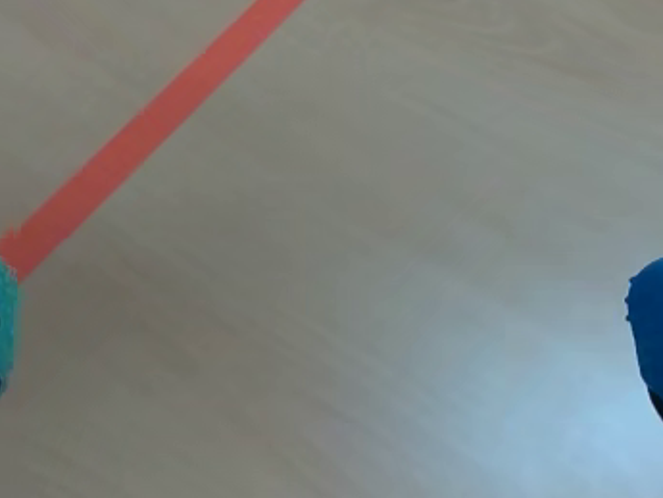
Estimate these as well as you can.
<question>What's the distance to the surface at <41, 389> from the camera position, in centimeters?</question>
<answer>30.1 cm.</answer>
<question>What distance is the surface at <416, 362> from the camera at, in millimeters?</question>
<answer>312 mm.</answer>
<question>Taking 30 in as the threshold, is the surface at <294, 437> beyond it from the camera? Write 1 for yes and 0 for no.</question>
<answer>0</answer>
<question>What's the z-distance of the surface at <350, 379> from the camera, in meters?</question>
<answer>0.307 m.</answer>
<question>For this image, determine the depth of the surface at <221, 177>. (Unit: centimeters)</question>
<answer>35.2 cm.</answer>
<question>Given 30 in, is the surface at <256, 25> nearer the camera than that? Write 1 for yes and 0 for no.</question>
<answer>1</answer>
